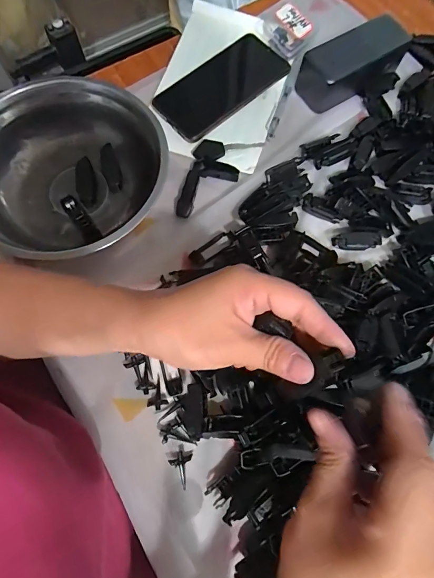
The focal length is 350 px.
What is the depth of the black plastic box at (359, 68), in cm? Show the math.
Edge pixels: (296, 92), (410, 35)
Real span across the line of sight: about 15.4 cm
Span in pixels = sqrt((410 - 296)^2 + (92 - 35)^2) = 127 px
Distance from the camera = focal length * real span / span in pixels = 350 * 15.4 / 127 = 42.4 cm
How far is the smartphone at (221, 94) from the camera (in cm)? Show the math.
Edge pixels: (169, 124), (271, 49)
Real span across the line of sight: about 15.8 cm
Span in pixels = sqrt((271 - 169)^2 + (124 - 49)^2) = 127 px
Distance from the camera = focal length * real span / span in pixels = 350 * 15.8 / 127 = 43.5 cm
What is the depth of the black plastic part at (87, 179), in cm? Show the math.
Edge pixels: (84, 156), (88, 209)
Real span across the line of sight: about 6.0 cm
Span in pixels = sqrt((88 - 84)^2 + (209 - 156)^2) = 53 px
Distance from the camera = focal length * real span / span in pixels = 350 * 6.0 / 53 = 39.6 cm
